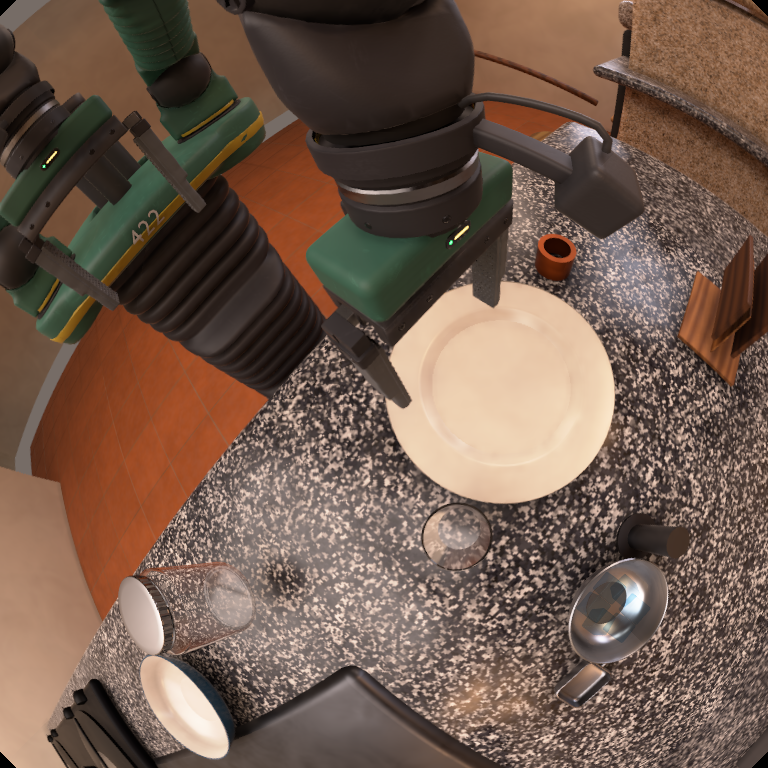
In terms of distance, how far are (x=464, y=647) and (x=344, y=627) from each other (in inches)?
5.64

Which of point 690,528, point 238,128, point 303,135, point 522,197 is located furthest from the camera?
point 303,135

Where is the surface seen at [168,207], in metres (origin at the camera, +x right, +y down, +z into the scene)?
(-0.302, -0.247, 0.329)

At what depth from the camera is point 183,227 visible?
437 mm

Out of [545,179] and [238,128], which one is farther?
[545,179]

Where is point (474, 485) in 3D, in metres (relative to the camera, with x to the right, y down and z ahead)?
(0.096, 0.107, 0.318)

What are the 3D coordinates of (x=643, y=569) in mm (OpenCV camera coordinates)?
(276, 197, 220)

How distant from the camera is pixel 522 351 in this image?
0.37 m

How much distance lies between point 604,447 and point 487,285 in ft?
0.78

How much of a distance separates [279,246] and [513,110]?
2516 mm

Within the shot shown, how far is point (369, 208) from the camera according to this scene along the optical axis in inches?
4.35

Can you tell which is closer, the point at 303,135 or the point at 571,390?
the point at 571,390

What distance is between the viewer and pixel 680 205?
376mm

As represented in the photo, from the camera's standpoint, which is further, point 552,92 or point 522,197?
point 552,92

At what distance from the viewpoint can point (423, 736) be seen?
0.21m

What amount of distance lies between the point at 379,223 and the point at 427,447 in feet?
0.89

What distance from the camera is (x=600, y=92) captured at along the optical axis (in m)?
1.43

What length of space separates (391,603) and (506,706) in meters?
0.21

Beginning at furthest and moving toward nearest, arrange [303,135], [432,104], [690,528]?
1. [303,135]
2. [690,528]
3. [432,104]

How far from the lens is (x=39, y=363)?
2648 mm

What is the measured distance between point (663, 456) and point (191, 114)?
85.2cm

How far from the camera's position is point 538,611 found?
26.1 centimetres

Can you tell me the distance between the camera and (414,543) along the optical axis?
32.7cm
